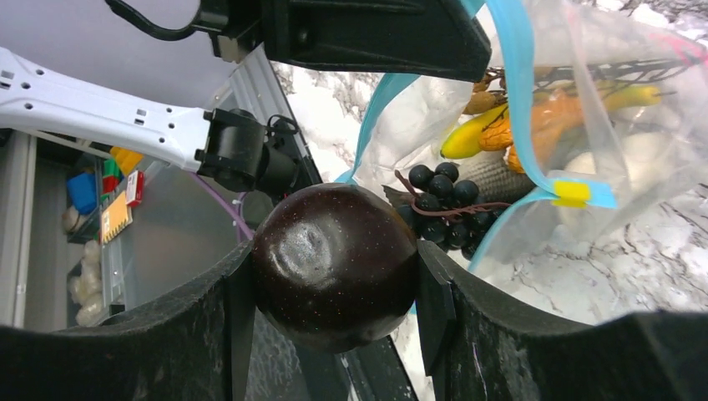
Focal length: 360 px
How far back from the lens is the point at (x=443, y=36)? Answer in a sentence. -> In camera coordinates, the point at (x=443, y=36) has a depth of 134 millimetres.
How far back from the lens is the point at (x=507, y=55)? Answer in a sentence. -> In camera coordinates, the point at (x=507, y=55) has a depth of 134 millimetres.
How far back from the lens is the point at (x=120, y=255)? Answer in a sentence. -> In camera coordinates, the point at (x=120, y=255) has a depth of 761 millimetres.
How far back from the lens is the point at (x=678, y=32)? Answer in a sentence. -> In camera coordinates, the point at (x=678, y=32) has a depth of 306 millimetres.
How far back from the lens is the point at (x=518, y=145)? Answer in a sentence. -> In camera coordinates, the point at (x=518, y=145) has a depth of 152 millimetres.
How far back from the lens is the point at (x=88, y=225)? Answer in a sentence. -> In camera coordinates, the point at (x=88, y=225) has a depth of 2219 millimetres.
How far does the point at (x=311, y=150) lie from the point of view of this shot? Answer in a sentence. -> The range from the camera to the point at (x=311, y=150) is 519 millimetres.
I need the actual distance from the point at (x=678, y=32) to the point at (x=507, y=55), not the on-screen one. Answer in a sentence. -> The direct distance between the point at (x=678, y=32) and the point at (x=507, y=55) works out to 293 millimetres.
